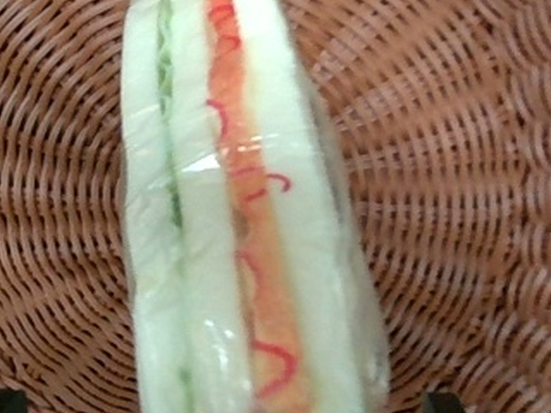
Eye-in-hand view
Say how far the surface at 102,393 is from the surface at 178,138.
A: 0.093 m B: 0.138 m
Answer:
B
Please tell me the depth of the surface at 102,393 as seen from the camera.
A: 0.504 m B: 0.072 m C: 0.264 m D: 0.138 m
Answer:
C
How much farther than the surface at 178,138 is the surface at 21,55 from the camera?
A: 0.030 m B: 0.014 m C: 0.006 m D: 0.065 m
Answer:
D
farther from camera: the surface at 159,133 or the surface at 88,124?
A: the surface at 159,133 B: the surface at 88,124
Answer:
B
How far away does the surface at 398,265 sit from the point where this was shot?
A: 0.438 m B: 0.241 m
Answer:
B
